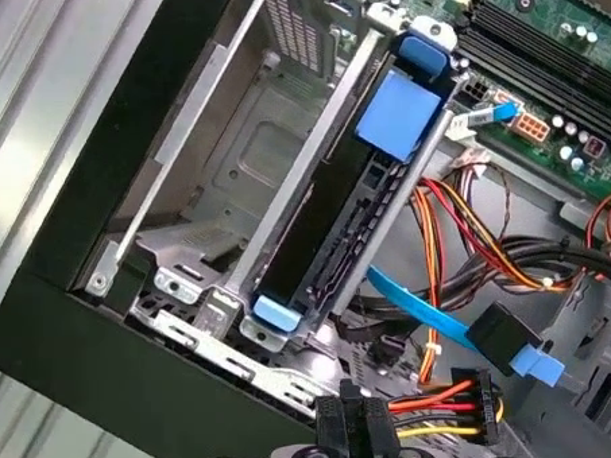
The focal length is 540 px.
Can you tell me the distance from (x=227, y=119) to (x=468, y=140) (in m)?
0.151

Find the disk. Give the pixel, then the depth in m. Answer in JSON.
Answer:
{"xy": [337, 216], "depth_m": 0.193}

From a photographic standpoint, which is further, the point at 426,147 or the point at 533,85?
the point at 533,85

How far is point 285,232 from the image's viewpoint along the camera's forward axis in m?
0.194

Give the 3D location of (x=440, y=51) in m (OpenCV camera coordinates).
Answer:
(0.046, -0.060, 0.177)

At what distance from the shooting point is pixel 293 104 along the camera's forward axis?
33.8cm

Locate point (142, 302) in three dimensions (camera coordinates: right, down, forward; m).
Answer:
(-0.058, 0.026, 0.194)

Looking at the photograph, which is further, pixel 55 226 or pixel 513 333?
pixel 55 226

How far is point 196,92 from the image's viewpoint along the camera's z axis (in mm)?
178

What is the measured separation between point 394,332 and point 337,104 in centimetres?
13.8

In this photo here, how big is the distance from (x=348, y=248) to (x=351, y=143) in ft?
0.125

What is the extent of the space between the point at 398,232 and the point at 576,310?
11.2 cm

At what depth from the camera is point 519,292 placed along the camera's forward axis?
0.316m

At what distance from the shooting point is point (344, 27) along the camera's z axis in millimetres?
215

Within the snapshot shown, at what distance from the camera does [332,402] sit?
0.152 meters

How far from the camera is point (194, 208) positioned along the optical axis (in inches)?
13.53

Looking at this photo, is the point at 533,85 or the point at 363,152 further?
the point at 533,85

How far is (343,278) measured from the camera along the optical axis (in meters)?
0.199
